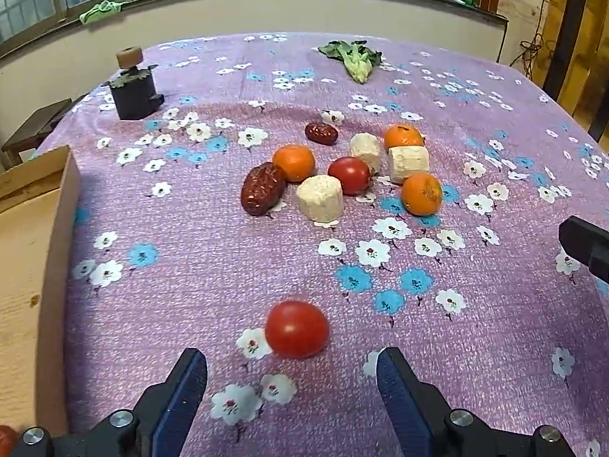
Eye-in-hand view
Prompt: With x counting up from the image's left edge, would assigning the round orange at x=420, y=190's x to the wrinkled dark-red date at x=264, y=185 by mistake give an x that is too small or too large?
Response: Too large.

Prompt: If crop_x is updated from the round orange at x=420, y=190's center x to the wrinkled dark-red date's center x, does the crop move toward the left or right?
Response: Left.

Prompt: Which is nearer to bumping into the bottom border of the picture: the round orange at x=420, y=190 or the smooth red tomato at x=296, y=326?
Response: The smooth red tomato.

